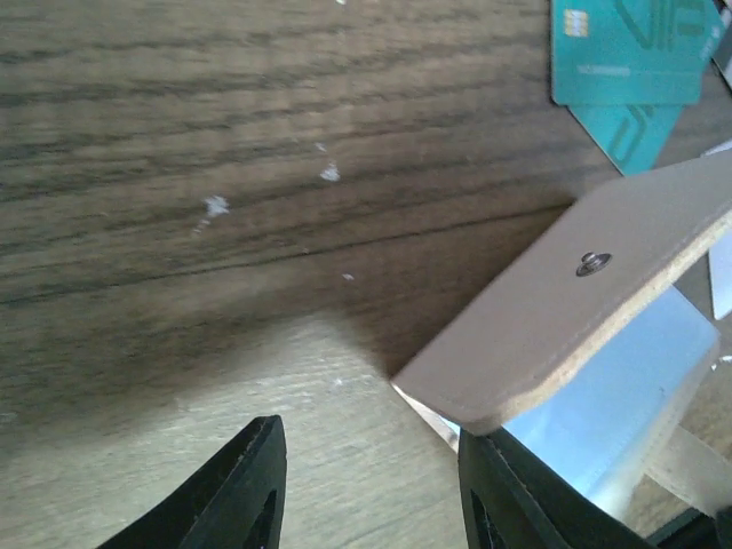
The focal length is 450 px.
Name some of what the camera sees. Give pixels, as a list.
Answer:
- card holder [572,309]

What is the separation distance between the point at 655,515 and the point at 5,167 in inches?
11.84

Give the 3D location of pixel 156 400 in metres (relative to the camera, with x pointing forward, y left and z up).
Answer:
(0.116, 0.056, -0.032)

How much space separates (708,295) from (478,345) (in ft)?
0.575

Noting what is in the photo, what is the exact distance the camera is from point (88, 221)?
104mm

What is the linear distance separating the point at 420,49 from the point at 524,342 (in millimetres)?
93

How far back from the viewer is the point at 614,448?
14.7cm

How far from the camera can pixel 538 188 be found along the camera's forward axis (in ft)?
0.535

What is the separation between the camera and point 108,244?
0.107m

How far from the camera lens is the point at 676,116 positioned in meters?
0.190

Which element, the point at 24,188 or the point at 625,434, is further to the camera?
the point at 625,434

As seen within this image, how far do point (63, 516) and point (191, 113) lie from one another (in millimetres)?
105

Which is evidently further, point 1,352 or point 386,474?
point 386,474

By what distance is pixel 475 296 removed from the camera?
15.7cm

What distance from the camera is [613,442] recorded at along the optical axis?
0.482ft

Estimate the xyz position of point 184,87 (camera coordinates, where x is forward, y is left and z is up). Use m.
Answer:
(0.109, 0.046, 0.047)

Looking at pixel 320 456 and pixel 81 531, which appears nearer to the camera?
pixel 81 531

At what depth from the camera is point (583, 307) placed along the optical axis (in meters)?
0.096
